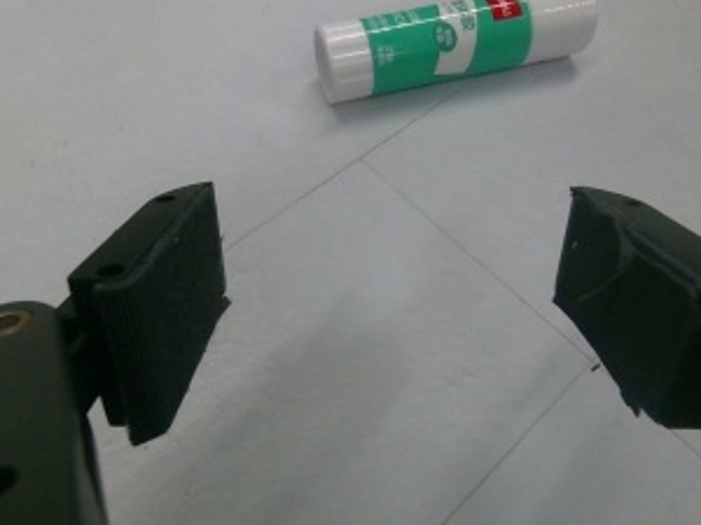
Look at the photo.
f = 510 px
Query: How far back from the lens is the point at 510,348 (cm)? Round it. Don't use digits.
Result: fourteen centimetres
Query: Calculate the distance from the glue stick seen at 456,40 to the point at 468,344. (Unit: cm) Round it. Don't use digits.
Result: ten centimetres
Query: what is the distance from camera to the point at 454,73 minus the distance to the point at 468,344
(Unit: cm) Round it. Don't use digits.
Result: four centimetres
